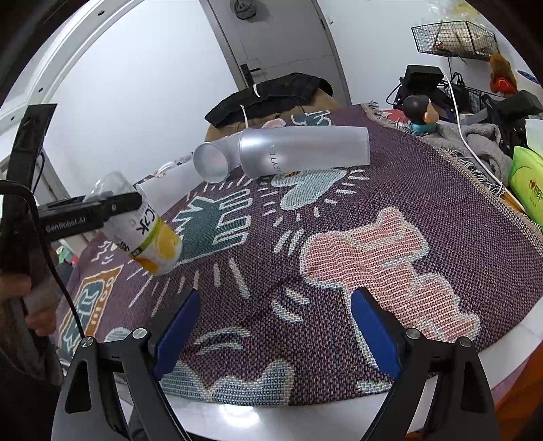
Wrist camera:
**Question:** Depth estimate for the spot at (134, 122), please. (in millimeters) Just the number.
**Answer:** 1468

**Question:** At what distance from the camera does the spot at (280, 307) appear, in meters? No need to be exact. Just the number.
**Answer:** 0.16

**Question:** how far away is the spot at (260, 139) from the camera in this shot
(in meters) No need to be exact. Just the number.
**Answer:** 0.28

